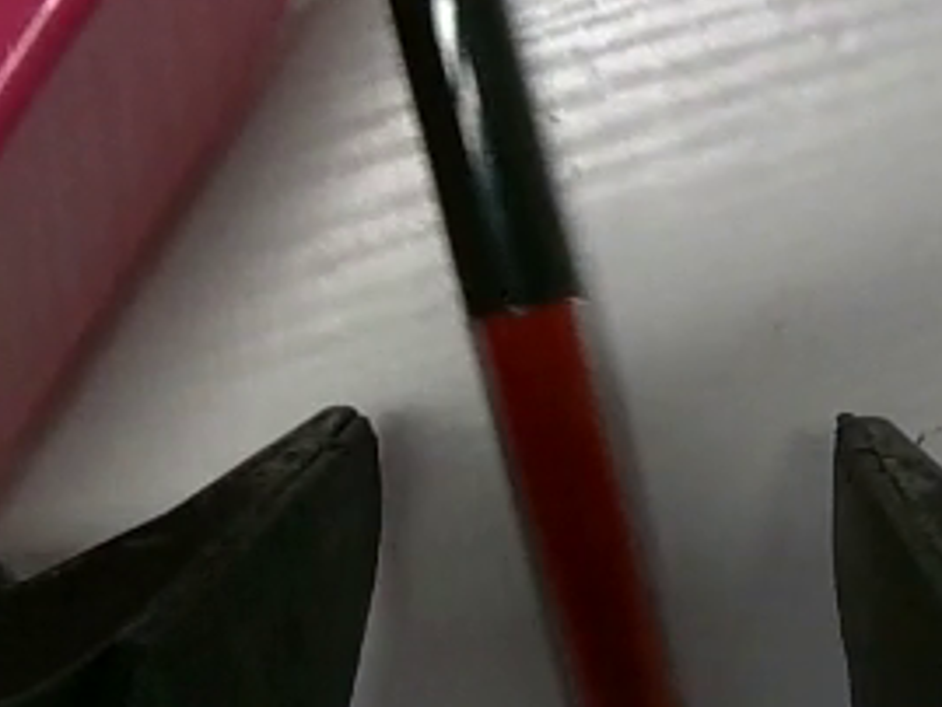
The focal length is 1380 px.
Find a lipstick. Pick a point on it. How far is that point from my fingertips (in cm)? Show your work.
Where the fingertips would meet: at (600, 444), depth ~ 14.9 cm
Lipstick: at (548, 418), depth ~ 15.3 cm
Ahead = object depth - fingertip depth = 15.3 - 14.9 = 0.4 cm
Right of the fingertips ~ -0.6 cm
Down from the fingertips ~ -0.3 cm
Distance = sqrt(ahead**2 + right**2 + down**2) = sqrt(0.4**2 + (-0.6)**2 + (-0.3)**2) = 0.8 cm
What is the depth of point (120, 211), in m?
0.140
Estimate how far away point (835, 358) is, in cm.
16.0
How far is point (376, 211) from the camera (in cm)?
15.8
